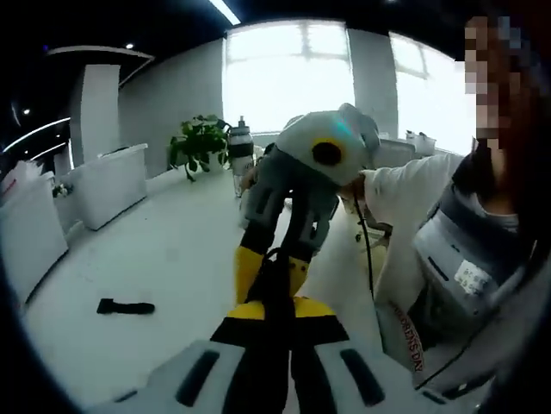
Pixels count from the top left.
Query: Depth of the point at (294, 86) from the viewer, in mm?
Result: Depth: 1962 mm.
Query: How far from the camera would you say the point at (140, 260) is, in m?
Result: Its depth is about 0.281 m.
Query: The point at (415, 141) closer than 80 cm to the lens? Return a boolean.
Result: false
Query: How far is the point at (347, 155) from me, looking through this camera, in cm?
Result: 12.5 cm, roughly.
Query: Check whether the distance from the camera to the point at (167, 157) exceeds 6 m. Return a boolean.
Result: false
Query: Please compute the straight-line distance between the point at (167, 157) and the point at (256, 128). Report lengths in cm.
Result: They're about 164.2 cm apart.
